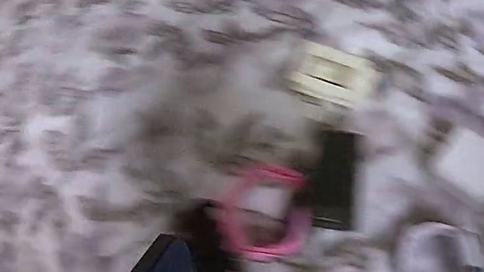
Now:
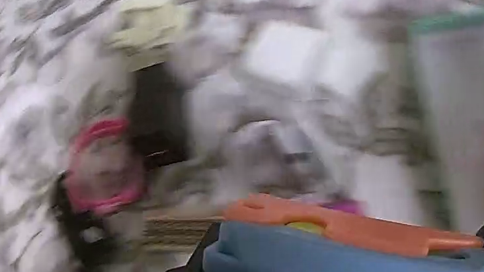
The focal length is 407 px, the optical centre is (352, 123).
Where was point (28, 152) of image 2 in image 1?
[154, 153]
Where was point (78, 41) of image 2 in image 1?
[242, 60]
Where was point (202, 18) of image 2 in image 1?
[387, 91]
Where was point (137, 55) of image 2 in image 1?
[315, 106]
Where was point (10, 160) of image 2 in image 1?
[128, 150]
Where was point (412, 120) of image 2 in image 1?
out of view
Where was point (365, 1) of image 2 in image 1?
out of view
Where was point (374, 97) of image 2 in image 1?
out of view
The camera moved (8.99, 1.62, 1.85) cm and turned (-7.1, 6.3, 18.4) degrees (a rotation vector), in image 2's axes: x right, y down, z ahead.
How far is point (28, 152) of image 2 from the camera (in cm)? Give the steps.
Same point in image 1: (154, 153)
Lens distortion: too large to triangulate
Estimated depth ≈ 24.8 cm
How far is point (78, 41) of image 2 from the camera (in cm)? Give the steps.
Same point in image 1: (242, 60)
Lens distortion: too large to triangulate
Estimated depth ≈ 27.0 cm
